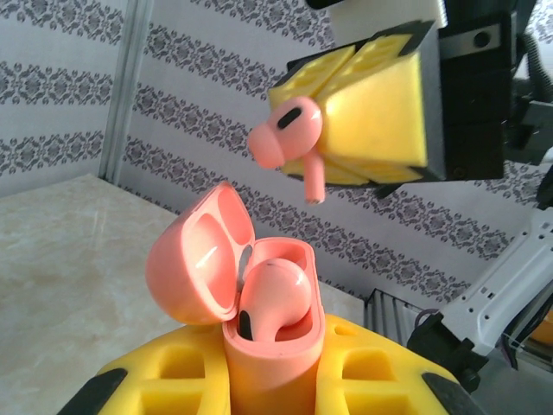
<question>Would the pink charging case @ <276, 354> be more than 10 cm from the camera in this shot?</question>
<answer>No.</answer>
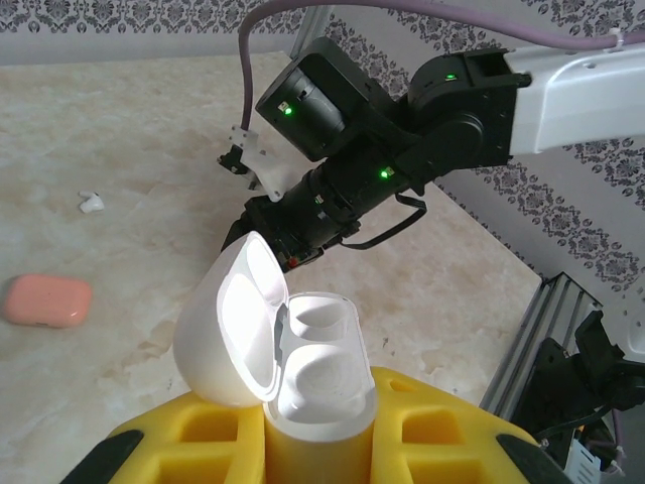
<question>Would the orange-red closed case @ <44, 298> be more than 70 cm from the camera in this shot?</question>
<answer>No.</answer>
